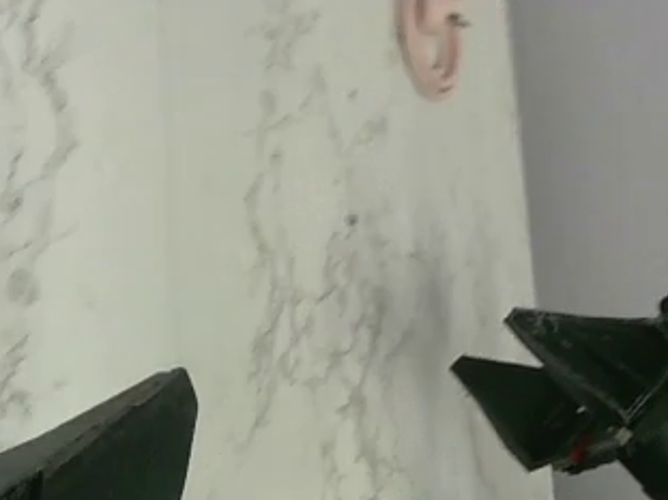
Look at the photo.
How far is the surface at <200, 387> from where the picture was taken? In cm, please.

38.6

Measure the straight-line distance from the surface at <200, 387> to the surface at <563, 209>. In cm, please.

58.1

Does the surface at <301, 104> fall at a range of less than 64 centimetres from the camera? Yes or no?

Yes.

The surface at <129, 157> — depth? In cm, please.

36.9

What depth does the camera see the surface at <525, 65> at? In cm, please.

91.2

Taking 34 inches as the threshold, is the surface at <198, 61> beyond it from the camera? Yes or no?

No.

